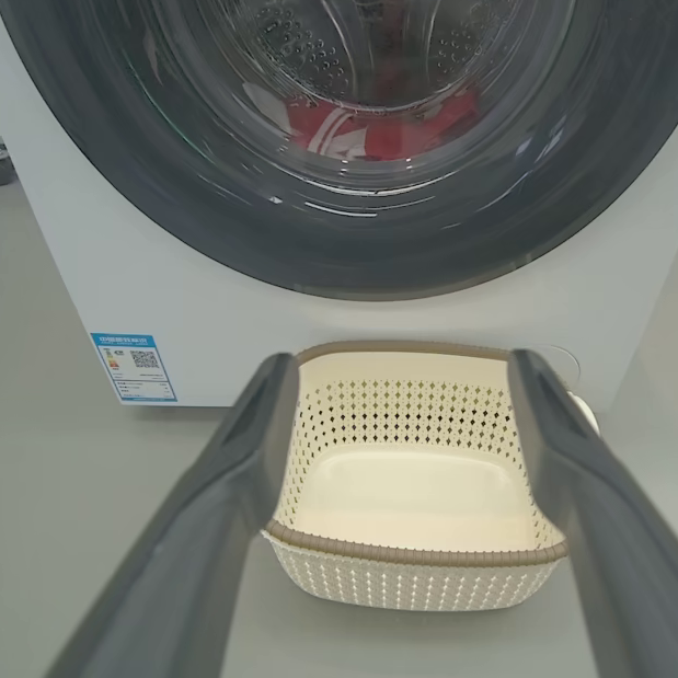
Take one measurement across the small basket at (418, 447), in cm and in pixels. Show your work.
Real size ≈ 21.6 cm
Opposite edges: (412, 609), (422, 344)
Size in pixels = √((422 − 412)² + (609 − 344)²) = 265 px
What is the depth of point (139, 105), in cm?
35.1
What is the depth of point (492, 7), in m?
0.378
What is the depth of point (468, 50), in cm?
40.4
